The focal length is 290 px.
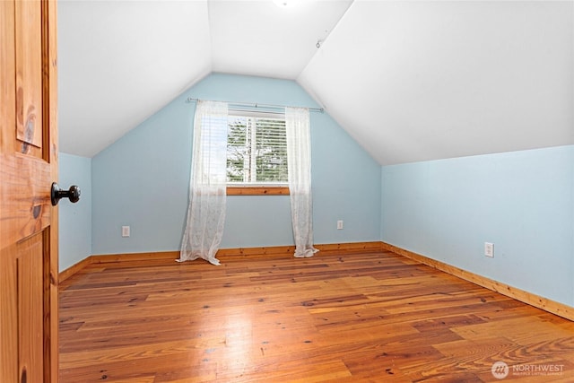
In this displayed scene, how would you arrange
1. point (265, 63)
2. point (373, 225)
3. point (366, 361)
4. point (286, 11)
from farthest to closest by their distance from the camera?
1. point (373, 225)
2. point (265, 63)
3. point (286, 11)
4. point (366, 361)

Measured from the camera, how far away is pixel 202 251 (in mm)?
3141

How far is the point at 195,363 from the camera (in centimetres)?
138

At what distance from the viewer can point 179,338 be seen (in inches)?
62.9

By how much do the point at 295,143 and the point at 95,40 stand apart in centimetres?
216

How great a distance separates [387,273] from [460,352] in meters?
1.31

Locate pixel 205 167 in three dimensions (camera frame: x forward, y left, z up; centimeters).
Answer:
(315, 88, 26)

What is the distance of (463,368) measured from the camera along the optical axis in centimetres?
135

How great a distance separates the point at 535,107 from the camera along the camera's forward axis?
1.76 meters

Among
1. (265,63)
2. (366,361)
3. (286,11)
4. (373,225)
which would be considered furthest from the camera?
(373,225)

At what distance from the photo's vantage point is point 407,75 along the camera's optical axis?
2256 millimetres

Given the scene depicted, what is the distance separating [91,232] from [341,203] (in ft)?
9.14

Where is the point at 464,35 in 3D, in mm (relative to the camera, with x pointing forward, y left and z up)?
(1700, -1039, 916)

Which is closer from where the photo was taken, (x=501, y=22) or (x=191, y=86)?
(x=501, y=22)

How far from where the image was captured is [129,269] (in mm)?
2850

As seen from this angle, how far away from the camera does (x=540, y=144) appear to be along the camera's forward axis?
1.97m

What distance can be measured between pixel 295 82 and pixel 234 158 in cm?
119

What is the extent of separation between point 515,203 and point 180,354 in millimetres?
2466

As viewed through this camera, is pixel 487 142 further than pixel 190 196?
No

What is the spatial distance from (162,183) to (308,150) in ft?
5.48

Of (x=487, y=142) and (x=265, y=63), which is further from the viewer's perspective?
(x=265, y=63)

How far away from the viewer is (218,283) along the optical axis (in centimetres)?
248

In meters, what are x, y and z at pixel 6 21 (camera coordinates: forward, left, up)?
(0.49, 0.48, 0.29)
